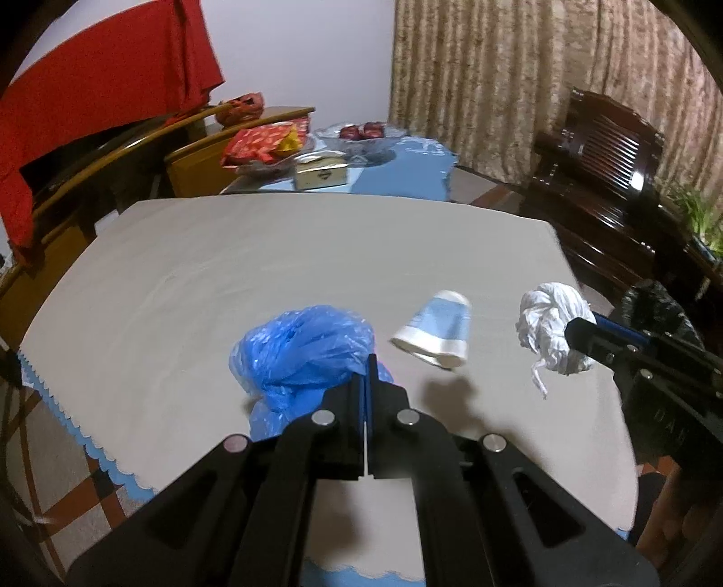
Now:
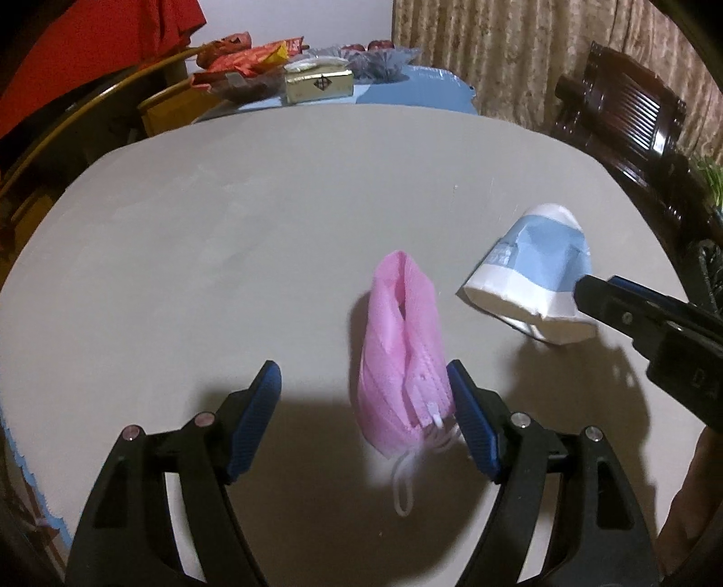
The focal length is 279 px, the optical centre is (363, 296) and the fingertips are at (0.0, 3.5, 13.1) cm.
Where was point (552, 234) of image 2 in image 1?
[445, 308]
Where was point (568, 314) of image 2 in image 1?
[450, 351]
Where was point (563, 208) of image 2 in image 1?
[455, 293]
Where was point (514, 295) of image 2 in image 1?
[417, 342]
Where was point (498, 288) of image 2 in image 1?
[408, 338]
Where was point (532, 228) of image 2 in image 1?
[434, 305]
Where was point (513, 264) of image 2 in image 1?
[419, 325]
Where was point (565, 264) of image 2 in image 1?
[452, 324]
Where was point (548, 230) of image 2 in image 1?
[443, 306]
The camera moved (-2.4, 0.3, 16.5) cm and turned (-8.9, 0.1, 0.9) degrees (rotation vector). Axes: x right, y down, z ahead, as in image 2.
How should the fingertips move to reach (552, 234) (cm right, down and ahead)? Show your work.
Same point in image 1: (445, 308)
Lens distortion: too large to triangulate
Depth ≈ 14.0 cm
Right of the camera ≈ 11.7 cm
Down from the camera ≈ -3.9 cm
From the fingertips = (right, down, depth) - fingertips = (11.7, -3.9, 14.0) - (0.0, 3.5, 13.1) = (11.7, -7.4, 0.9) cm
Would the fingertips close on that exact spot? no
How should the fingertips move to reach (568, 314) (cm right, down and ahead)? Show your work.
Same point in image 1: (450, 351)
Lens distortion: too large to triangulate
Depth ≈ 12.3 cm
Right of the camera ≈ 11.3 cm
Down from the camera ≈ 1.0 cm
From the fingertips = (right, down, depth) - fingertips = (11.3, 1.0, 12.3) - (0.0, 3.5, 13.1) = (11.3, -2.5, -0.8) cm
Would the fingertips close on that exact spot? no
